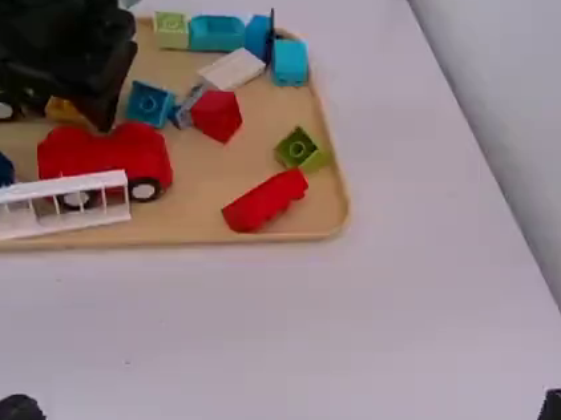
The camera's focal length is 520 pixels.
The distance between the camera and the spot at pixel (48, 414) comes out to 31 centimetres.
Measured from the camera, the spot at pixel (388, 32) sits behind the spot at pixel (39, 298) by 28 centimetres.
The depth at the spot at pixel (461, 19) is 61 centimetres.
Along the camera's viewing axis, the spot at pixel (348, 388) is 35 centimetres out.
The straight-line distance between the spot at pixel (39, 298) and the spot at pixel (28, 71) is 15 centimetres.
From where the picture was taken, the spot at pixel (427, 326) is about 40 centimetres away.
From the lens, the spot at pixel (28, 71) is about 34 centimetres away.
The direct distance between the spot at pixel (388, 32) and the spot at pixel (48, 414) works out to 54 centimetres.
